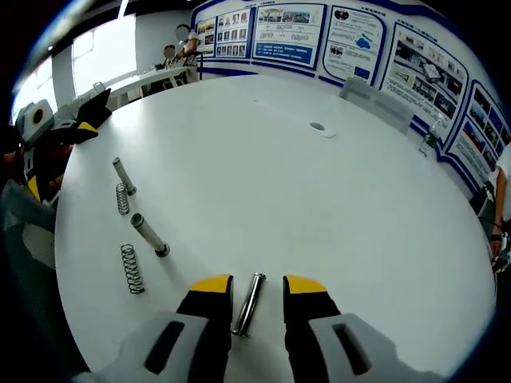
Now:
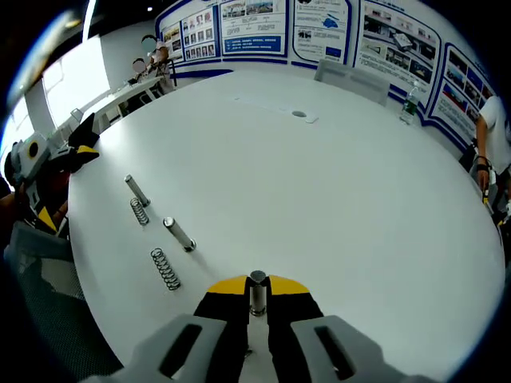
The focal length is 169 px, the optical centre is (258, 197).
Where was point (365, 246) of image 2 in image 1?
[363, 290]
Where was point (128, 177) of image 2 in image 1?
[116, 160]
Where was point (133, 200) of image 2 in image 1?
[119, 185]
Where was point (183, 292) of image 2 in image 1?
[146, 298]
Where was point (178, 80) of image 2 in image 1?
[204, 74]
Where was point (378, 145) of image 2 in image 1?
[395, 175]
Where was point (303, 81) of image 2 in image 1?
[327, 96]
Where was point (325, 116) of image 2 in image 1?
[344, 135]
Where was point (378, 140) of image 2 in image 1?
[395, 170]
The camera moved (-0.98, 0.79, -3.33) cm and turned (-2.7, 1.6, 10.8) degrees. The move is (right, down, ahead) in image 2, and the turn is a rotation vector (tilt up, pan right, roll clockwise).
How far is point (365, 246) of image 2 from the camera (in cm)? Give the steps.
Match in image 1: (363, 290)
Lens distortion: too large to triangulate
Estimated depth ~ 17.4 cm
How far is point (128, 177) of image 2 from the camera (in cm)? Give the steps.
Match in image 1: (116, 160)
Lens distortion: too large to triangulate
Estimated depth ~ 17.2 cm
